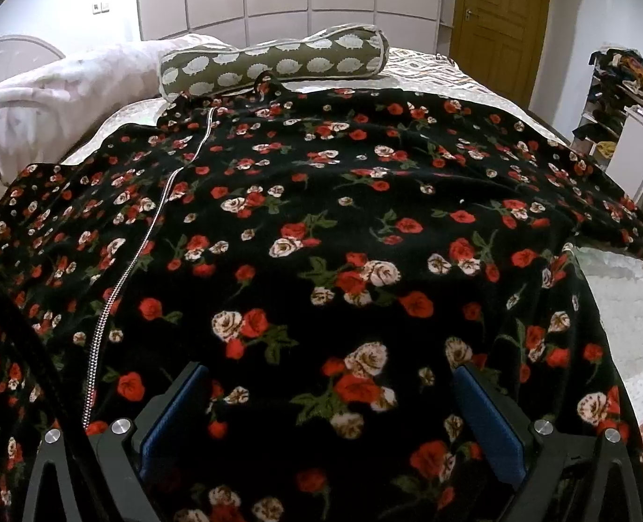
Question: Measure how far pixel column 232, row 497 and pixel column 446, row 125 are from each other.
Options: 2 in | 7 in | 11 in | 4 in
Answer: 11 in

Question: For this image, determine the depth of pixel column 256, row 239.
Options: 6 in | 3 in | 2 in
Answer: 6 in

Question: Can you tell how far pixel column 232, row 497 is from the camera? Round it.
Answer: 3 in.

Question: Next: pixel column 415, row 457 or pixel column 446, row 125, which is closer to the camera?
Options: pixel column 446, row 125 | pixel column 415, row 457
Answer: pixel column 415, row 457

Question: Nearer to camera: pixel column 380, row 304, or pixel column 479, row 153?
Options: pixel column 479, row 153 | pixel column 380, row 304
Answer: pixel column 380, row 304

